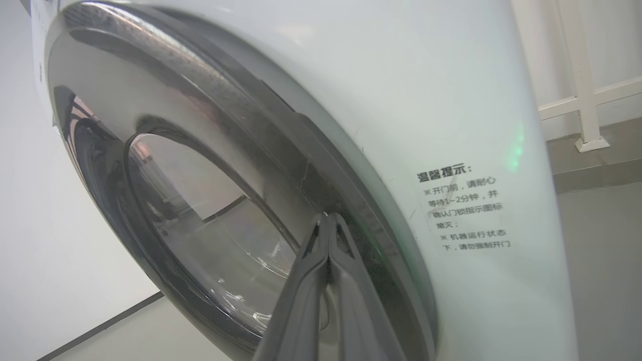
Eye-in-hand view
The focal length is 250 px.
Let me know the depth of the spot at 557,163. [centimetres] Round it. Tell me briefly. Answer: Looks like 67 cm.
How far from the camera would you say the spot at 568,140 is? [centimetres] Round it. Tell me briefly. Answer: It's about 71 cm away.
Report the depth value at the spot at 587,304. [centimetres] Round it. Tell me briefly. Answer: Roughly 42 cm from the viewpoint.
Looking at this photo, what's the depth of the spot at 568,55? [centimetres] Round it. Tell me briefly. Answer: Roughly 59 cm from the viewpoint.
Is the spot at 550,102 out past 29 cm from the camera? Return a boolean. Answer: true
